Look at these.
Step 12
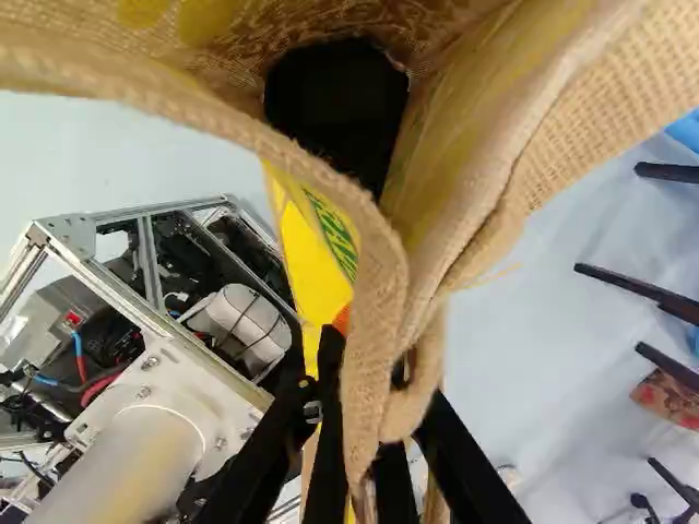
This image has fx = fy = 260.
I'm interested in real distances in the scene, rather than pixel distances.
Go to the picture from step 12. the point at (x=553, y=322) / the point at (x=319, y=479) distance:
47.7in
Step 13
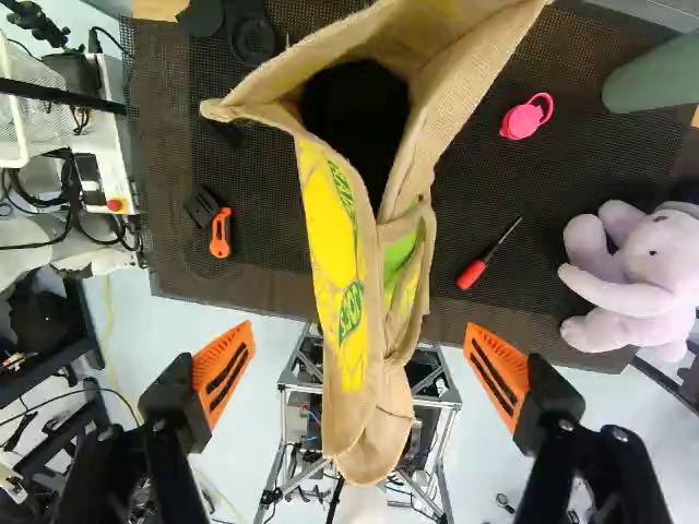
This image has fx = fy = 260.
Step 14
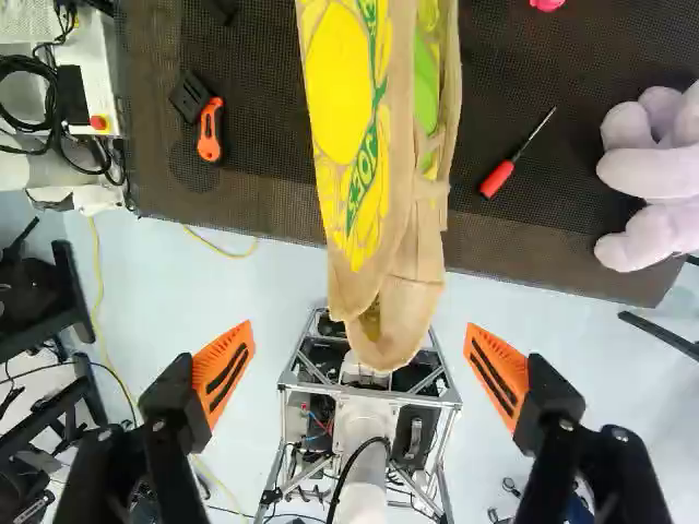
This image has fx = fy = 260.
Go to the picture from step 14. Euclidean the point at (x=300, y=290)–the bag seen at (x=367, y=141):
43.5in
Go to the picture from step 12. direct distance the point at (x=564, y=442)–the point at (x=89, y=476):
67.6in
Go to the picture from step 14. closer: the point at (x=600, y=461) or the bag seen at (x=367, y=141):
the point at (x=600, y=461)
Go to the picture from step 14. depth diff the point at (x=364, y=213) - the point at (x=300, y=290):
-40.3in
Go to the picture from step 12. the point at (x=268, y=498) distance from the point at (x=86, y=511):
11.1in
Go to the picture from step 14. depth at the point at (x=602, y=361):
53.4in
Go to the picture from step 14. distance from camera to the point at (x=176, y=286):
53.0in
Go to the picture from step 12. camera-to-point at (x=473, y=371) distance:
42.2in
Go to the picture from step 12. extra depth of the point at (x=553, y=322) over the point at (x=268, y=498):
36.2in
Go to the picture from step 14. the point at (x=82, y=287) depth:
53.7in
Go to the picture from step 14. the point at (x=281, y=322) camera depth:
54.9in
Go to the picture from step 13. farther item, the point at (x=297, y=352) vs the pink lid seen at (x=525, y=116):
the point at (x=297, y=352)
